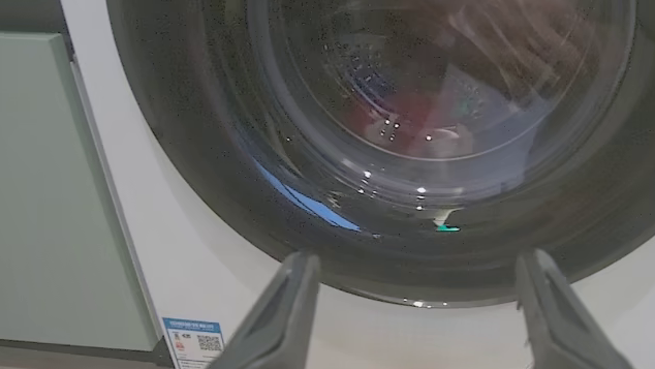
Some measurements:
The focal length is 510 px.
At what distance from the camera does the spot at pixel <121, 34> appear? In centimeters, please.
41.2 centimeters
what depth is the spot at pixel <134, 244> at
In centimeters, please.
57.8 centimeters
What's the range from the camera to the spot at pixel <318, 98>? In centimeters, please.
47.5 centimeters
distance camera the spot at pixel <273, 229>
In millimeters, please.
493 millimeters
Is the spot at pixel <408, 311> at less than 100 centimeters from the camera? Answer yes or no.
yes
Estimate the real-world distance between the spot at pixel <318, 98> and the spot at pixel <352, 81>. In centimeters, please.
3.6 centimeters
